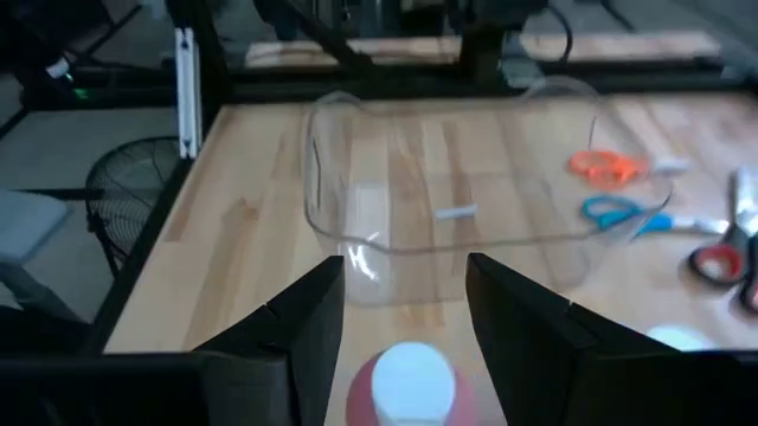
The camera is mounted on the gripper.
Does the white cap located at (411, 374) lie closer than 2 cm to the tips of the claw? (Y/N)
N.
